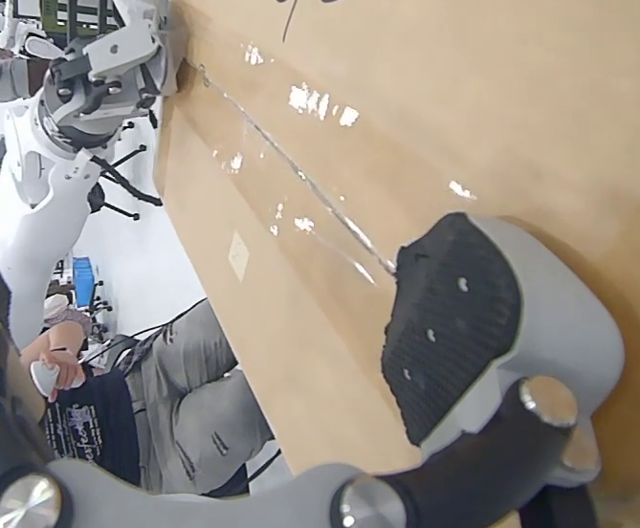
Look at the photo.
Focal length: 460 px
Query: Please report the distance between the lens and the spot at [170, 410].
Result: Around 103.5 cm.
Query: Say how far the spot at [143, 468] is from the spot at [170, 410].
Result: Around 15.1 cm.
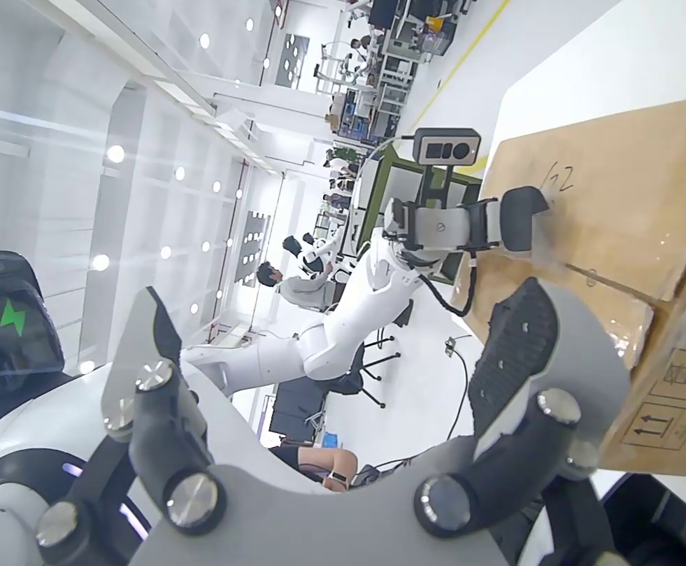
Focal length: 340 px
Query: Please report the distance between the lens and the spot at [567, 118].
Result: Around 54.9 cm.
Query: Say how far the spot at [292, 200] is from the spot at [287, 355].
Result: Around 594.8 cm.
